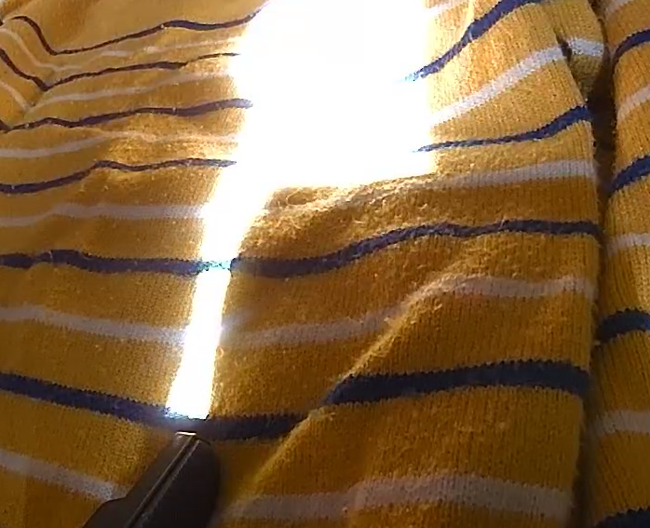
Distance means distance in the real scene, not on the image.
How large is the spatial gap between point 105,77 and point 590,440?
0.278 m

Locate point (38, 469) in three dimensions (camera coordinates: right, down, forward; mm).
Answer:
(-76, 50, 129)

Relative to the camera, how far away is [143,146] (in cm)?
21.8

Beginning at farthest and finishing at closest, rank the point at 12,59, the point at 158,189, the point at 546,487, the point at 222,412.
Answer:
the point at 12,59, the point at 158,189, the point at 222,412, the point at 546,487

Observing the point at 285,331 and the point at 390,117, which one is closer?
the point at 285,331

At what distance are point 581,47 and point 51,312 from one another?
0.624 ft

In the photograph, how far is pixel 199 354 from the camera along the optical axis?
0.481 feet

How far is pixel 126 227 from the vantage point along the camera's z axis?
188 mm

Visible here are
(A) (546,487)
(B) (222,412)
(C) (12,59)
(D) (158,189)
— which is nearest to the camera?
(A) (546,487)

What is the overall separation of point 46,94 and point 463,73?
8.90 inches

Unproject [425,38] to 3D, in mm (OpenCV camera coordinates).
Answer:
(38, -92, 222)

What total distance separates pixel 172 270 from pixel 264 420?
6.1 centimetres

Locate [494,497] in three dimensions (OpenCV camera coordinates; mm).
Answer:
(28, 40, 90)

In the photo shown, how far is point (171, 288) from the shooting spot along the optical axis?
0.164 meters

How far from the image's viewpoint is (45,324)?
0.164 m

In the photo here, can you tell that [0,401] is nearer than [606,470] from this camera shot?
No

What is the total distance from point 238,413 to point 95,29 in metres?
0.310

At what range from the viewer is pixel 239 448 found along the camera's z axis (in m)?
0.125

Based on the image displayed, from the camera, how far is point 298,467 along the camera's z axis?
114 mm

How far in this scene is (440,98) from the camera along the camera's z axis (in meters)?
0.196

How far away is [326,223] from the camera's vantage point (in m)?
0.166

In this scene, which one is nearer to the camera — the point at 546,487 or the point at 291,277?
the point at 546,487

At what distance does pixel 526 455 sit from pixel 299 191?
0.113 metres
